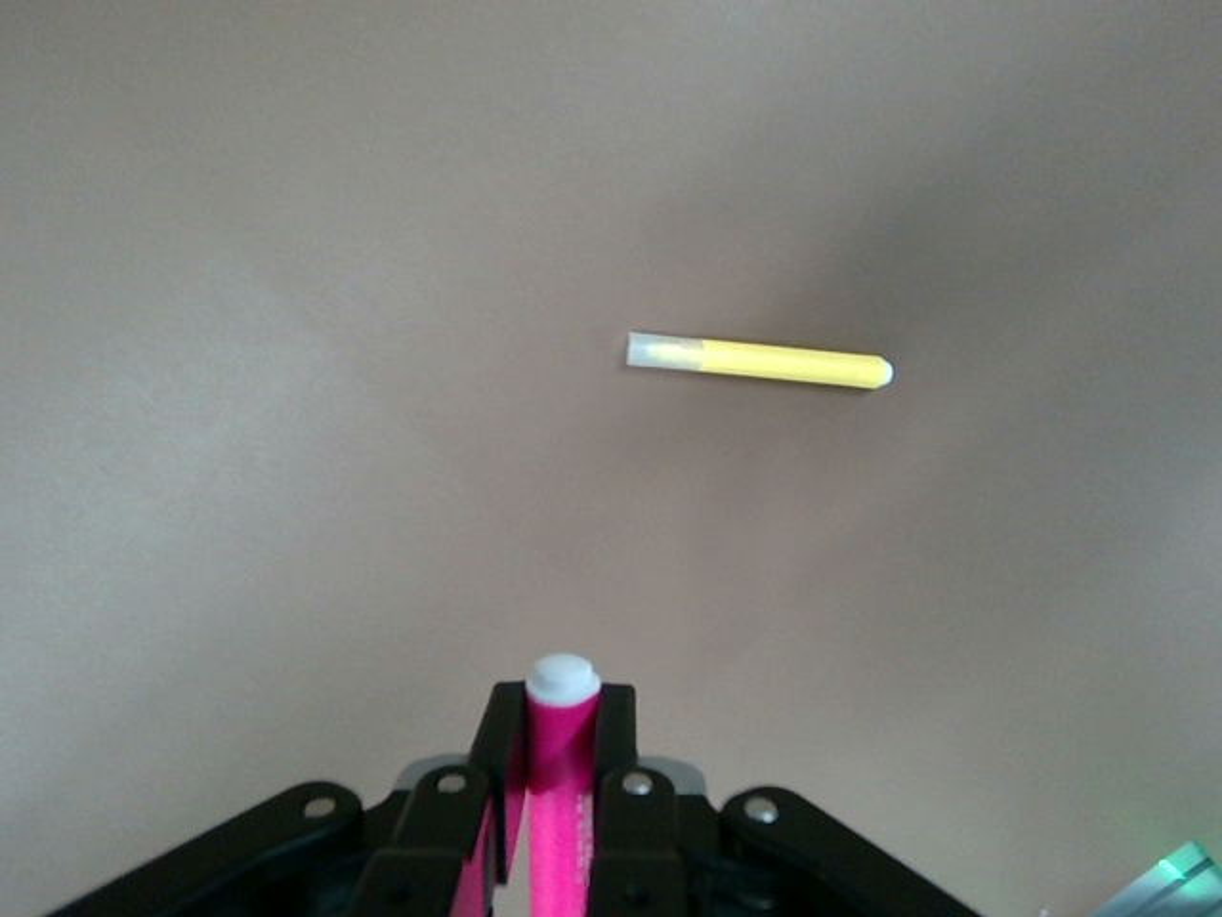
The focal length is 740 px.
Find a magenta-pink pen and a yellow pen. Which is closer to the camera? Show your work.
Magenta-pink pen: pixel (562, 686), depth ≈ 14.2 cm
Yellow pen: pixel (697, 354), depth ≈ 35.8 cm
Depths: 14.2 < 35.8
Answer: magenta-pink pen
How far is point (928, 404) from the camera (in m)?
0.386
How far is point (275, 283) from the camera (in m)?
0.336
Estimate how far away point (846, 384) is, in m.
0.374
